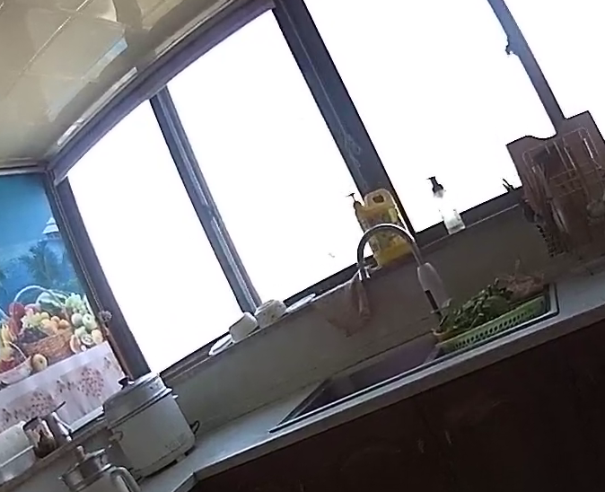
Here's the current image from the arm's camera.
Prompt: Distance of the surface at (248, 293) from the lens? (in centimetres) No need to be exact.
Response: Around 220 centimetres

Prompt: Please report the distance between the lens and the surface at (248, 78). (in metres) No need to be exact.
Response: Around 2.15 metres

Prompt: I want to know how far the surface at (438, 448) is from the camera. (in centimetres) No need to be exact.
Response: Around 117 centimetres

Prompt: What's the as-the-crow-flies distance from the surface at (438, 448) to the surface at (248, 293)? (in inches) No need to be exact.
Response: Around 47 inches

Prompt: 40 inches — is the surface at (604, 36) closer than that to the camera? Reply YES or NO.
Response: NO

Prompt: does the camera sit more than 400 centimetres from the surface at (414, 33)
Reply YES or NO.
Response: NO

